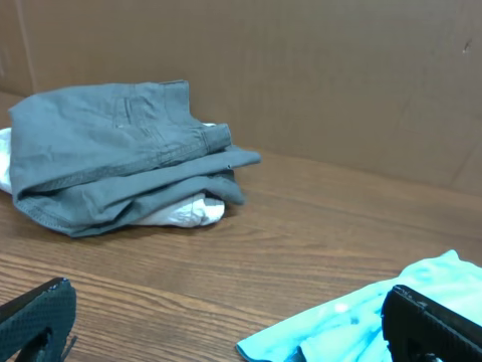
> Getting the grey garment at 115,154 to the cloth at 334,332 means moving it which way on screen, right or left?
Right.
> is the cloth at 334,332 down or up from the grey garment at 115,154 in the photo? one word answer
Down.
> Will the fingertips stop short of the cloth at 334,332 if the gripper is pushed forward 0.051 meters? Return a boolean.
True
